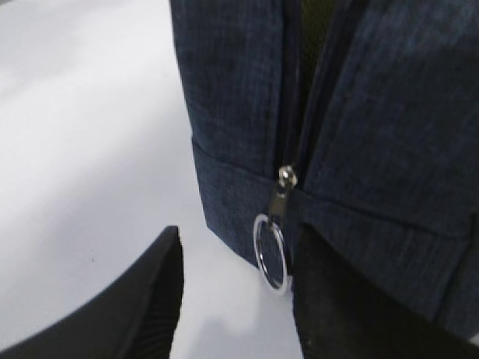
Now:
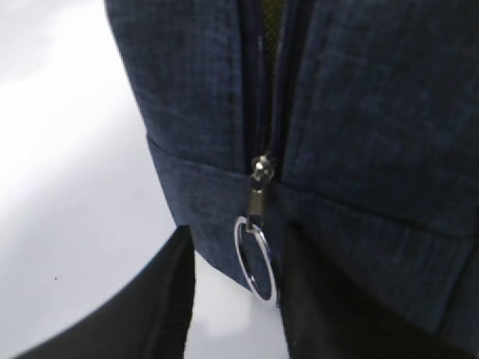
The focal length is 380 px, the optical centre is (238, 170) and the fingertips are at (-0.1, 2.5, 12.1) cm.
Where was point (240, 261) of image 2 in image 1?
[256, 254]
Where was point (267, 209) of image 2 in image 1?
[288, 211]
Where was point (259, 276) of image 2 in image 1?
[272, 268]
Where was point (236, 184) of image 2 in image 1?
[263, 187]
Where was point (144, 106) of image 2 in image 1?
[193, 115]
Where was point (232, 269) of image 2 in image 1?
[252, 257]
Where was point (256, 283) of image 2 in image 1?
[269, 274]
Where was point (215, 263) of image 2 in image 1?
[239, 251]
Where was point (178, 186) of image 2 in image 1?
[213, 183]
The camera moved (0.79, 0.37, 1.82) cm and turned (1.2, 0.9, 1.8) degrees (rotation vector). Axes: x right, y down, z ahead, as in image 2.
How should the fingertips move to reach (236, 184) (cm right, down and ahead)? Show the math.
Same point in image 1: (263, 187)
Lens distortion: small
With the camera's turn undone = (263, 187) rotated by (-1.2, -0.9, -1.8) degrees = (258, 194)
Shift in x = 258 - 236 = 22 px
Pixels from centre = 258 - 238 = 20 px
Depth = (focal length × move right - pixels from centre × move ahead) / shift = (380 × 0.79 - 20 × 1.82) / 22 = (300.2 - 36.4) / 22 = 263.8 / 22 = 12.0 cm
Right of the camera = (x - centre x) × depth / focal length = (236 - 238) × 12.0 / 380 = -0.1 cm
Down from the camera = (y - centre y) × depth / focal length = (184 - 170) × 12.0 / 380 = 0.4 cm
Offset = (right, down, depth) - fingertips = (-0.1, 0.4, 12.0) - (-0.1, 2.5, 12.1) = (0.0, -2.1, -0.1) cm
Would the fingertips close on that exact spot? no
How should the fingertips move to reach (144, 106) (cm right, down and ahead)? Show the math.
Same point in image 1: (193, 115)
Lens distortion: small
With the camera's turn undone = (193, 115) rotated by (-1.2, -0.9, -1.8) degrees = (185, 125)
Shift in x = 185 - 144 = 41 px
Pixels from centre = 185 - 238 = -53 px
Depth = (focal length × move right - pixels from centre × move ahead) / shift = (380 × 0.79 - (-53) × 1.82) / 41 = (300.2 - (-96.46)) / 41 = 396.66 / 41 = 9.7 cm
Right of the camera = (x - centre x) × depth / focal length = (144 - 238) × 9.7 / 380 = -2.4 cm
Down from the camera = (y - centre y) × depth / focal length = (106 - 170) × 9.7 / 380 = -1.6 cm
Offset = (right, down, depth) - fingertips = (-2.4, -1.6, 9.7) - (-0.1, 2.5, 12.1) = (-2.3, -4.1, -2.4) cm
Would the fingertips close on that exact spot? no
